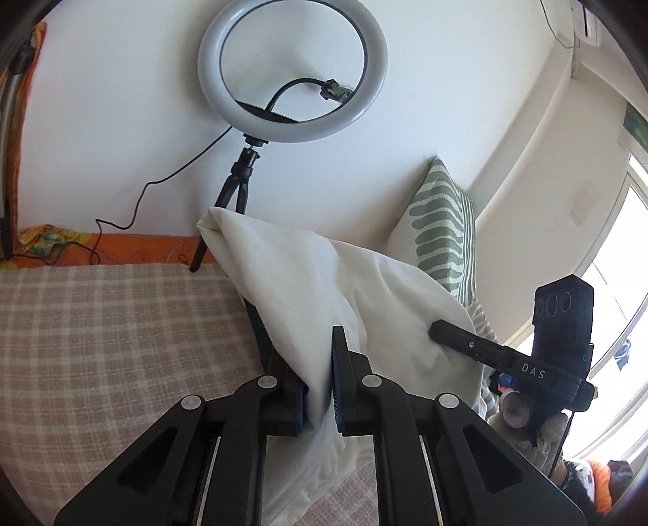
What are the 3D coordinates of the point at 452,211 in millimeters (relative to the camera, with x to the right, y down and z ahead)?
(431, -185, 712)

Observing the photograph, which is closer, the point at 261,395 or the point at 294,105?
the point at 261,395

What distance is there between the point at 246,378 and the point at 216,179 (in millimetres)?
312

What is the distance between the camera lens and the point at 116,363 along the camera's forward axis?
0.620ft

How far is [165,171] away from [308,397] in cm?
38.0

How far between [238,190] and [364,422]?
0.371m

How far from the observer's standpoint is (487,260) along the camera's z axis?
3.955ft

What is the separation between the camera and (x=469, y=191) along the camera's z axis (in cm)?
101.8

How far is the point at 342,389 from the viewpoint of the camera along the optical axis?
2.95 inches

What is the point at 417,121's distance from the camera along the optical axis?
0.520 metres

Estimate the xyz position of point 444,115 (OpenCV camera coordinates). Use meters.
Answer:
(0.358, -0.438, 0.548)

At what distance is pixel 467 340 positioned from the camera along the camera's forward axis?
0.172m

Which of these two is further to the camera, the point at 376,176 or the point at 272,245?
the point at 376,176

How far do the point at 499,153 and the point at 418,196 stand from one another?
687 millimetres

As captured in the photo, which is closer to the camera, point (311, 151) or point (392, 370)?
point (392, 370)

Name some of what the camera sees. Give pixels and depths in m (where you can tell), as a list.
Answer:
- white cloth (324, 283)
- tripod (244, 166): 0.325 m
- green striped pillow (446, 227): 0.676 m

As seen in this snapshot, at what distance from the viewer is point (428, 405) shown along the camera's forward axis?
0.225ft

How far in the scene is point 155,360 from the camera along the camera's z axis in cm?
22.4
